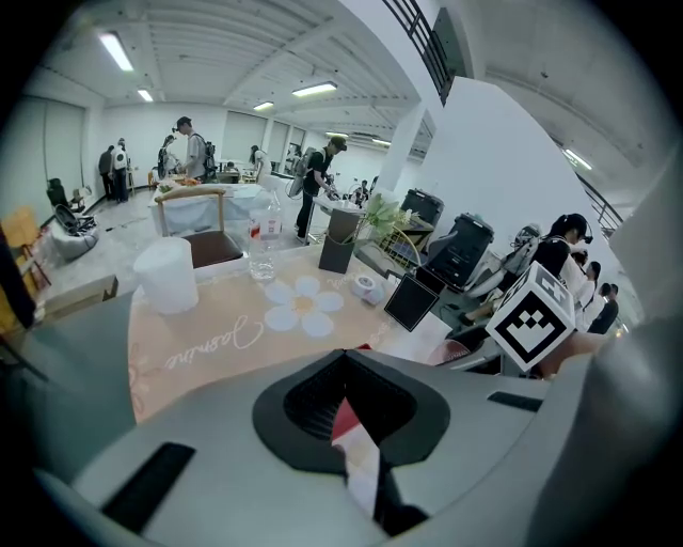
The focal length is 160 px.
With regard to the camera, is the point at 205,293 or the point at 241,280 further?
the point at 241,280

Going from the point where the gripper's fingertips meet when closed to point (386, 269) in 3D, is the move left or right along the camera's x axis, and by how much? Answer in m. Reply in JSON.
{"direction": "right", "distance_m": 0.192}

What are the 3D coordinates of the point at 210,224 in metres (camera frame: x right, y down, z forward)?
(-1.400, -0.507, 1.395)

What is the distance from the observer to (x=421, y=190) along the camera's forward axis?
6.918 ft

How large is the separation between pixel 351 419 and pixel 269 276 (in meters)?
0.321

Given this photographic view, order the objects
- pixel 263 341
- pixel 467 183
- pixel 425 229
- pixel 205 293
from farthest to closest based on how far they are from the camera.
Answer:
pixel 467 183 > pixel 425 229 > pixel 205 293 > pixel 263 341

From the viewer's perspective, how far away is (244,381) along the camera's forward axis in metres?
0.063

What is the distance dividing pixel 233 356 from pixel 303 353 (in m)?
0.112

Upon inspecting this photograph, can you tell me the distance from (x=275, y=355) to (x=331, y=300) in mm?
173

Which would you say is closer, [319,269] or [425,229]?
[319,269]

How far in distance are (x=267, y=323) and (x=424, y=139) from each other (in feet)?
14.762

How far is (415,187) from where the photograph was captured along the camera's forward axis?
2.621 m

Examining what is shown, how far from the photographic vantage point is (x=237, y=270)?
1.143 feet

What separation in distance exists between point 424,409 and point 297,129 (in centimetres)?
627.0

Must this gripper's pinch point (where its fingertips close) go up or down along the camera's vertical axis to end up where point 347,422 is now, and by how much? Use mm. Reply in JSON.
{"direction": "down", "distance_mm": 151}

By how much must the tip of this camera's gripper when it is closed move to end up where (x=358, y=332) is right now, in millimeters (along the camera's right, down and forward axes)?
(23, 69, 203)

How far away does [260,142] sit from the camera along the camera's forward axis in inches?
145.86

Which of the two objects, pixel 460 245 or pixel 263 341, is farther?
pixel 460 245

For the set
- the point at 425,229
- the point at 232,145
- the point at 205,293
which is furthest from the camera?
the point at 232,145

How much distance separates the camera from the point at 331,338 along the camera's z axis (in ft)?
0.939

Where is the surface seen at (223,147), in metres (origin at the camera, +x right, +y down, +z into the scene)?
(-3.292, -3.454, 3.176)

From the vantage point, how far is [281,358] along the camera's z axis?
0.228 metres

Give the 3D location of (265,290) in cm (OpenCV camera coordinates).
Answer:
(-16.9, 3.8, 33.2)

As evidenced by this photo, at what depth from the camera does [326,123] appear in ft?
12.889

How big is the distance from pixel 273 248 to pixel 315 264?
16.2 cm

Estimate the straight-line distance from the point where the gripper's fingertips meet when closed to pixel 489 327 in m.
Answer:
0.231

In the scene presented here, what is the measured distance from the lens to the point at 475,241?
1779mm
